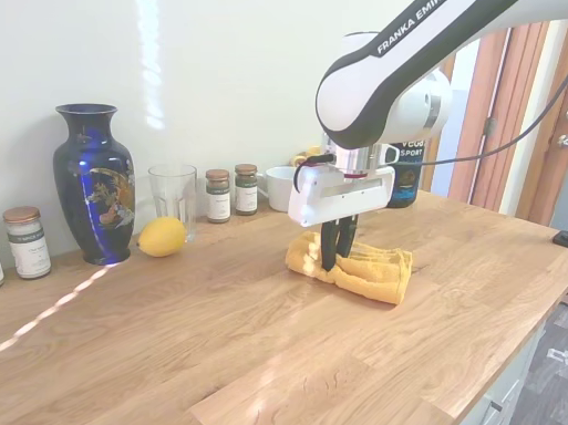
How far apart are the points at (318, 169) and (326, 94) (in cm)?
14.3
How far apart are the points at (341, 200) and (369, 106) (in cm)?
21.0
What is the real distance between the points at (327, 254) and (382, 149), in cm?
18.5
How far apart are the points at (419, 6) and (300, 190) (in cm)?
27.0
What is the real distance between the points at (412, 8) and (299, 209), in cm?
28.4
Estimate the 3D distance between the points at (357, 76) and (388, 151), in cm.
21.7
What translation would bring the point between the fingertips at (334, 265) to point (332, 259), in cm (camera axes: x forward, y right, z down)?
-2.5, -0.6, -1.0
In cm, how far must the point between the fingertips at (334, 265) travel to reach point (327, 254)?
3.1
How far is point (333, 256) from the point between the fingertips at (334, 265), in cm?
3.3
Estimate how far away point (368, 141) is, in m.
0.483
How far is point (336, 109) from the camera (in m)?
0.472
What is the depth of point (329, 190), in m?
0.623
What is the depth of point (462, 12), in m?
0.374
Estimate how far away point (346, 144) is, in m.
0.494
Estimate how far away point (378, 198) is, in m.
0.704
